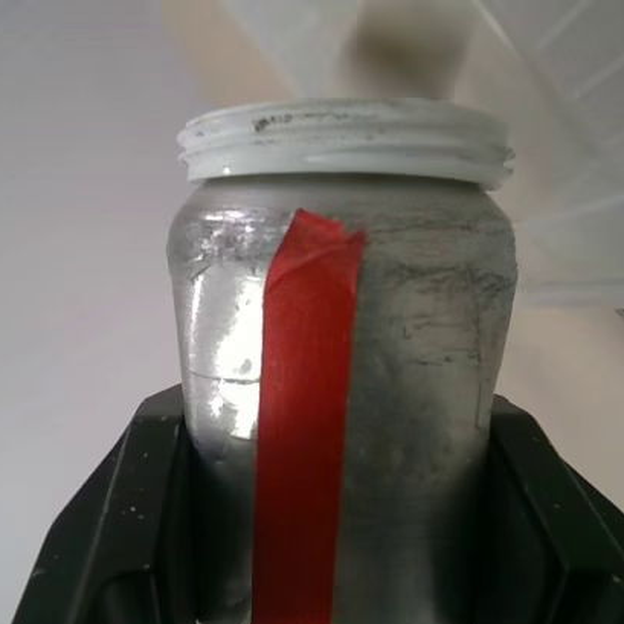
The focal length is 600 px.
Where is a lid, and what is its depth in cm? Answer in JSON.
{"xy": [431, 138], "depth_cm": 6.3}
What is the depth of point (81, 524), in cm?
6.3
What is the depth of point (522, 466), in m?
0.070
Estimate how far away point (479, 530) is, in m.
0.075
